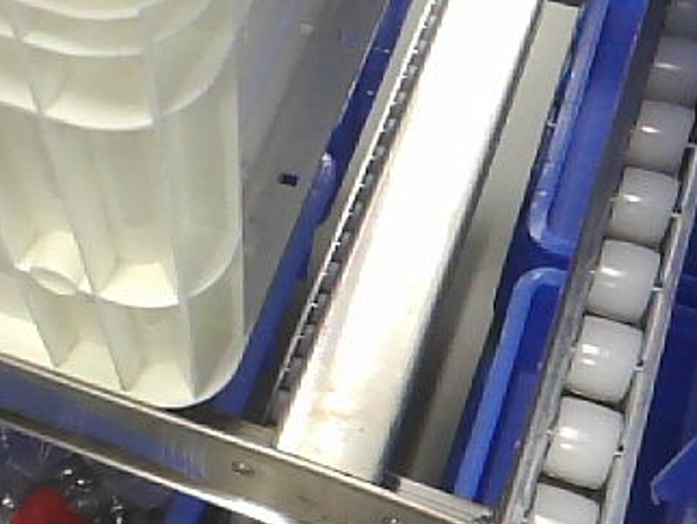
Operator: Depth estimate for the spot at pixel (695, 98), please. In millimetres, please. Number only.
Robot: 451
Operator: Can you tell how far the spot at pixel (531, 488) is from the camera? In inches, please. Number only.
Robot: 14.3
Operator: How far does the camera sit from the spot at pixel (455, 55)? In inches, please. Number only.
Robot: 17.6
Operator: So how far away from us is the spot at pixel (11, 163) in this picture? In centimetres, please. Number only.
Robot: 26.7
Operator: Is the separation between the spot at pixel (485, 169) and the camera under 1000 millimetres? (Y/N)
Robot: Y
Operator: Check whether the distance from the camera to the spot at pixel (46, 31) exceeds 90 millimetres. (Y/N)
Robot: Y
